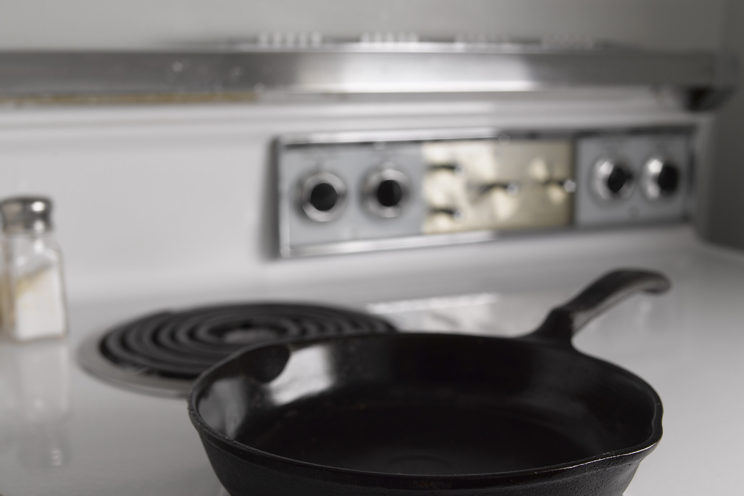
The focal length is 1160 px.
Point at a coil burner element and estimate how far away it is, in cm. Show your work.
Position in the image: (206, 341)
Edge pixels: (81, 363), (392, 326)
Apparent size = √((392 - 81)² + (363 - 326)²) = 313 px
True size ≈ 24.0 cm
Distance = focal length · true size / apparent size = 1160 · 24.0 / 313 = 88.9 cm
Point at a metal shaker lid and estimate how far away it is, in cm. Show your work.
Position in the image: (26, 214)
Edge pixels: (1, 216), (50, 213)
Apparent size = √((50 - 1)² + (216 - 213)²) = 49 px
True size ≈ 3.7 cm
Distance = focal length · true size / apparent size = 1160 · 3.7 / 49 = 87.6 cm
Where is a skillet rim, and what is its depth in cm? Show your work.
Position in the image: (424, 478)
Edge pixels: (194, 425), (661, 435)
Apparent size = √((661 - 194)² + (435 - 425)²) = 467 px
True size ≈ 22.4 cm
Distance = focal length · true size / apparent size = 1160 · 22.4 / 467 = 55.6 cm
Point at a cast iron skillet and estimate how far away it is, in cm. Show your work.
Position in the image: (432, 433)
Edge pixels: (208, 450), (658, 417)
Apparent size = √((658 - 208)² + (450 - 417)²) = 451 px
True size ≈ 27.2 cm
Distance = focal length · true size / apparent size = 1160 · 27.2 / 451 = 70.0 cm
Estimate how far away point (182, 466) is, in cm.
68.2
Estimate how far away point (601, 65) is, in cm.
109.7
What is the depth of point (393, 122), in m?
1.075
